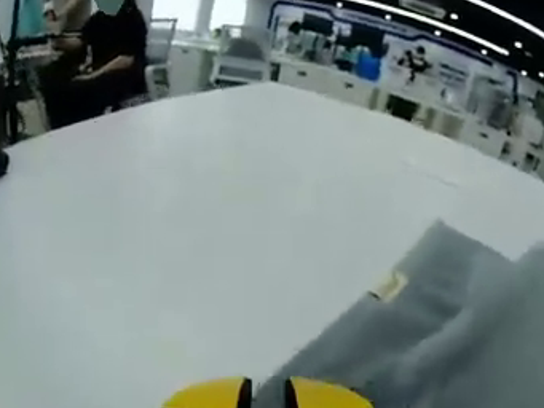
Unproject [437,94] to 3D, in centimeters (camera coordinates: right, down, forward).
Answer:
(162.9, -110.7, 293.7)

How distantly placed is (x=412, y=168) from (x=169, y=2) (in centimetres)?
495.4

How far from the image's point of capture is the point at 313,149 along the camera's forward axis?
561 millimetres

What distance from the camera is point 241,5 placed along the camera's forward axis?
5.447 m

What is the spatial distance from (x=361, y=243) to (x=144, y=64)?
1904mm

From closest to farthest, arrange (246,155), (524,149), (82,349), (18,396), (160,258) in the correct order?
1. (18,396)
2. (82,349)
3. (160,258)
4. (246,155)
5. (524,149)

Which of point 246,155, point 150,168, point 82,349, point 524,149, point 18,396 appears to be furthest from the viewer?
point 524,149

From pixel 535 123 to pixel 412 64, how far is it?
3034mm

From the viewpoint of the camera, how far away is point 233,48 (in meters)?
2.664

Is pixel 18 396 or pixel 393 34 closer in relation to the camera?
pixel 18 396

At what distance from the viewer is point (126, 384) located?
138mm

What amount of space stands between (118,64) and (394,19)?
5.061m

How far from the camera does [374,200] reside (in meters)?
0.418

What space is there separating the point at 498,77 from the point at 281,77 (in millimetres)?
4292

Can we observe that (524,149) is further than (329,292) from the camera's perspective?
Yes

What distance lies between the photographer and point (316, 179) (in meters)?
0.439

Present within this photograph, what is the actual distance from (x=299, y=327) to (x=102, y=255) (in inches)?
5.85

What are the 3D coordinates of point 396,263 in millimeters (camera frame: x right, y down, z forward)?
(111, 52, 285)

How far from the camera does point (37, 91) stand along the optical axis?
1.423 meters

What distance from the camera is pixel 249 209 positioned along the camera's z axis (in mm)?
332

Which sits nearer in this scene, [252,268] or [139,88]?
[252,268]

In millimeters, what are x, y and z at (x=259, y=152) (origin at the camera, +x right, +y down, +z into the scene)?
(-18, -76, 492)

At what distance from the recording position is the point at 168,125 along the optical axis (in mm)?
552
